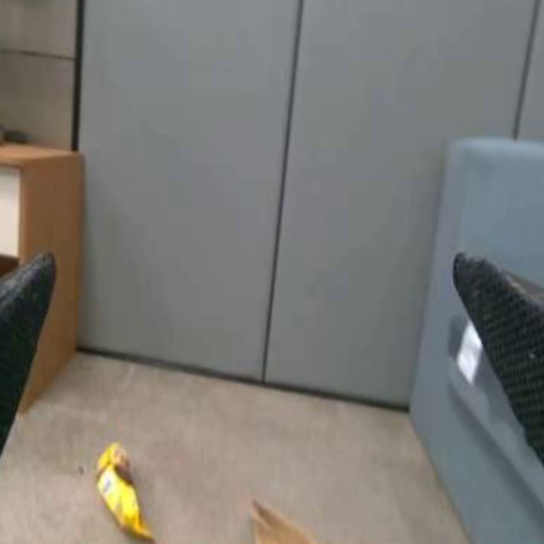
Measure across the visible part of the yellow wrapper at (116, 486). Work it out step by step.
Actual span ≈ 15.8 cm
Edge pixels: (105, 450), (132, 534)
Apparent span = √((132 - 105)² + (534 - 450)²) = 88 px
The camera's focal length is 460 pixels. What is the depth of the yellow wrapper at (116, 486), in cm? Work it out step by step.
Depth = focal length · actual span / apparent span = 460 · 15.8 / 88 = 82.6 cm
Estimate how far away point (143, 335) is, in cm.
140.4
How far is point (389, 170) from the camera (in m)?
1.234
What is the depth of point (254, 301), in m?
1.347
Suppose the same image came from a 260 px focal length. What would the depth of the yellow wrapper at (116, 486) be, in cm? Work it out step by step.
Depth = focal length · actual span / apparent span = 260 · 15.8 / 88 = 46.7 cm
